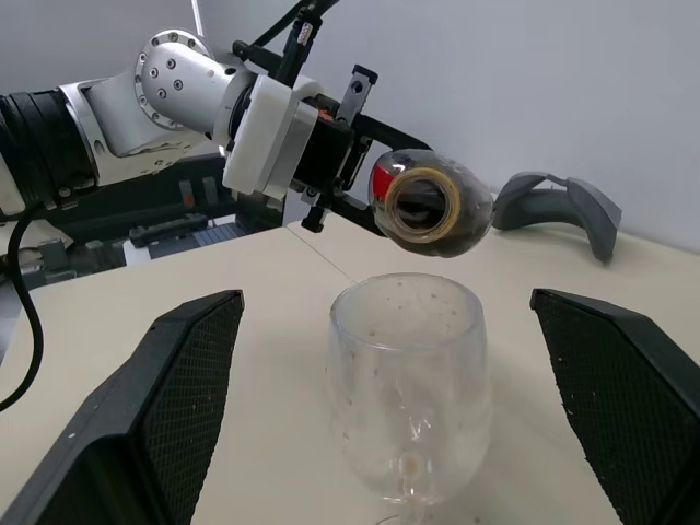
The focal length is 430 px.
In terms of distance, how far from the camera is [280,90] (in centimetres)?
19.2

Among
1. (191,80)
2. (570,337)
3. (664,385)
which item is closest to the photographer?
(664,385)

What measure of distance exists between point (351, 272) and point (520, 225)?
0.282 meters

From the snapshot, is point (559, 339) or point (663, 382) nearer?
point (663, 382)

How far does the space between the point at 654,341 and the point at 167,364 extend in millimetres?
77

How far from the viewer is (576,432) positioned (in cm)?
8.4

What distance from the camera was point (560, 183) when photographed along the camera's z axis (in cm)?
61.3

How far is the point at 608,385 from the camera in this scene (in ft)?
0.244

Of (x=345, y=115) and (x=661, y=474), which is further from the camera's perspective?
(x=345, y=115)

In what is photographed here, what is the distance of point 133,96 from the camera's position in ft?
0.824

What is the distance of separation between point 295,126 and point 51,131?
0.456ft

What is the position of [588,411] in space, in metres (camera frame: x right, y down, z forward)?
(0.046, 0.028, 0.080)

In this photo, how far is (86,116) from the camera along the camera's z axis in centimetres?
24.9

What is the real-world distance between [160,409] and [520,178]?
2.107 ft

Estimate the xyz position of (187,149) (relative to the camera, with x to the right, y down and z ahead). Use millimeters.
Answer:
(-99, -73, 284)

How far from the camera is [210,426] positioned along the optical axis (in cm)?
7.8

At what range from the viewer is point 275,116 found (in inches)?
7.68
